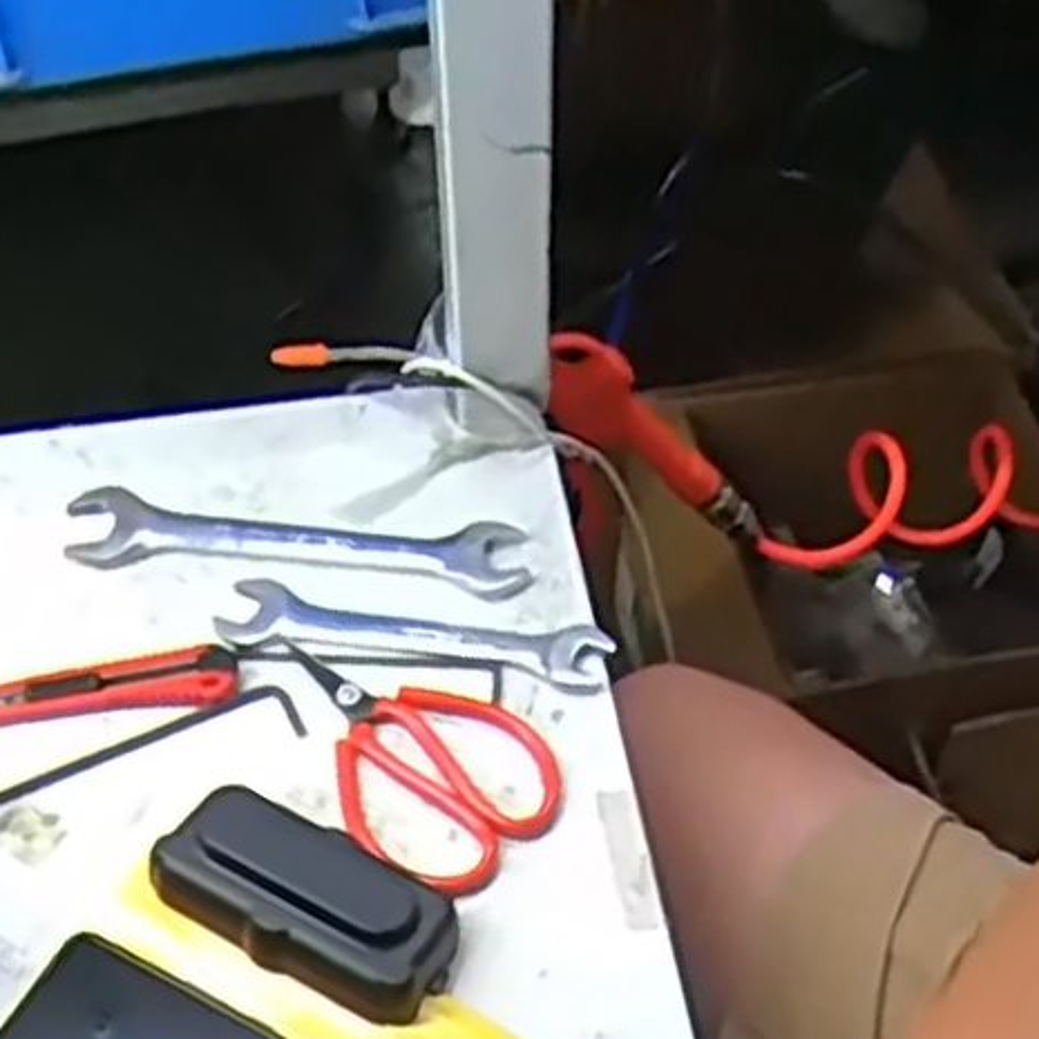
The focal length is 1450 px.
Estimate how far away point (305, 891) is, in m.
0.489
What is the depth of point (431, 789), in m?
0.555
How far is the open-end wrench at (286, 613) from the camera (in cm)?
58.6
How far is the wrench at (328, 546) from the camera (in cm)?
62.3
